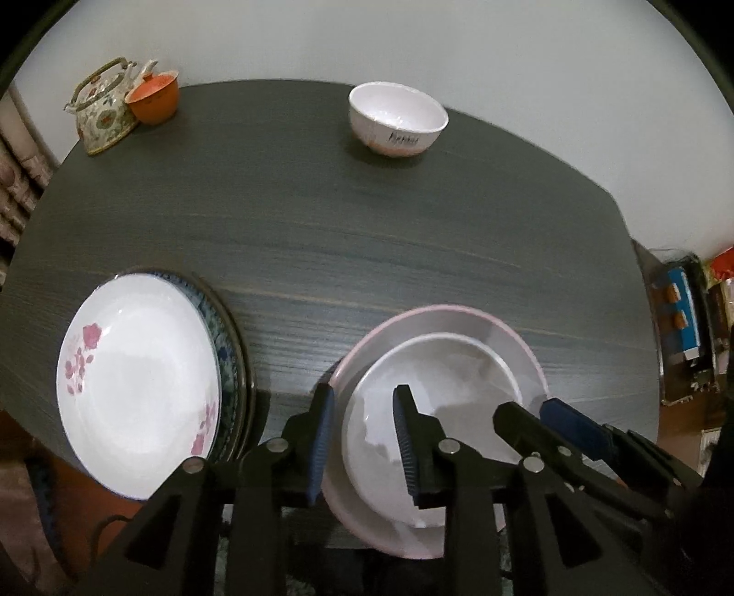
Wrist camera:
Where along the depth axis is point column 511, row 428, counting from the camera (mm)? About 111mm
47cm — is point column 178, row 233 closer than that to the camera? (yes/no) Yes
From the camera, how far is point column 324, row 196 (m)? About 0.259m
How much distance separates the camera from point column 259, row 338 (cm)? About 20.7cm
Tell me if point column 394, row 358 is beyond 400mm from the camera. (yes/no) No
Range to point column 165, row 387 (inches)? About 6.7in
